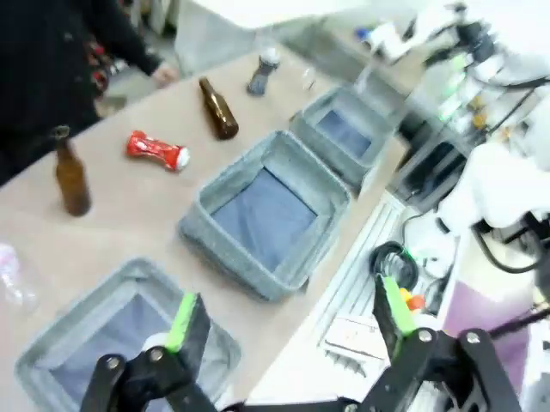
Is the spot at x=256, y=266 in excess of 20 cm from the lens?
Yes
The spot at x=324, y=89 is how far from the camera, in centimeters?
I'd estimate 97.4 cm.
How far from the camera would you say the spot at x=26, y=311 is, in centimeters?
36.0 cm or so.
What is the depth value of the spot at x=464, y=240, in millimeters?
Roughly 952 mm.
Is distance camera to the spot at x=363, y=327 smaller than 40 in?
Yes
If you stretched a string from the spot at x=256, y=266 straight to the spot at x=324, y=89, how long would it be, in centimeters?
73.6 cm or so.
